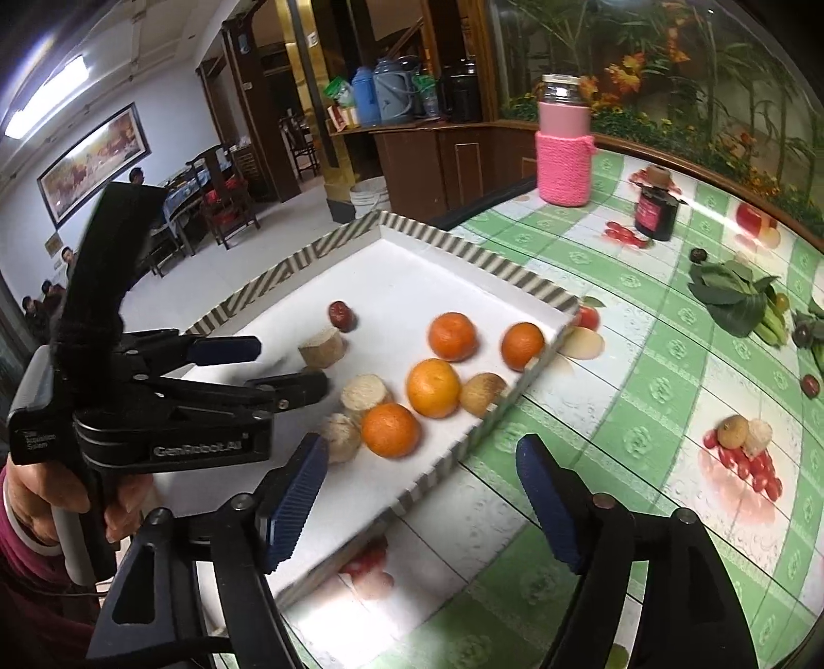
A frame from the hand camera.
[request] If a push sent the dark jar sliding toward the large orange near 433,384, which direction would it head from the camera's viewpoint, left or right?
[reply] Left.
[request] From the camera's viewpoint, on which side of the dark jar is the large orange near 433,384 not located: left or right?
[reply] Right.
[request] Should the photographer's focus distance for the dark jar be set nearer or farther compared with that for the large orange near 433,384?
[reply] Farther.
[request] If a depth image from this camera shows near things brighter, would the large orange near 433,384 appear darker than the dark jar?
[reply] No.
